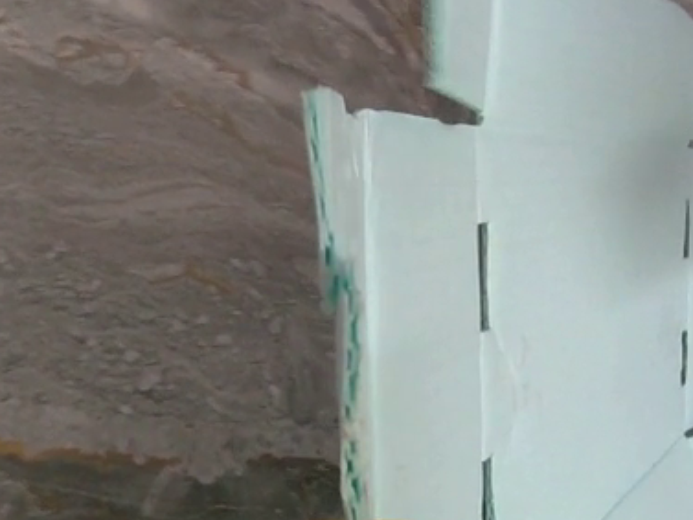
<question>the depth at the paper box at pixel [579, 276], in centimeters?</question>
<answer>Around 16.0 centimeters.</answer>
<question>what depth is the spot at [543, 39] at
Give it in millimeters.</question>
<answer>Around 137 millimeters.</answer>
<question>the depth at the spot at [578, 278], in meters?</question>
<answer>Around 0.159 meters.</answer>
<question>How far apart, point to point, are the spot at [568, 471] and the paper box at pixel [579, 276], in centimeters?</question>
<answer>Around 4.4 centimeters.</answer>
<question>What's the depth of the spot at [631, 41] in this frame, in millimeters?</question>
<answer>Around 167 millimeters.</answer>
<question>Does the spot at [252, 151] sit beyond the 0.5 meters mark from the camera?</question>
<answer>No.</answer>
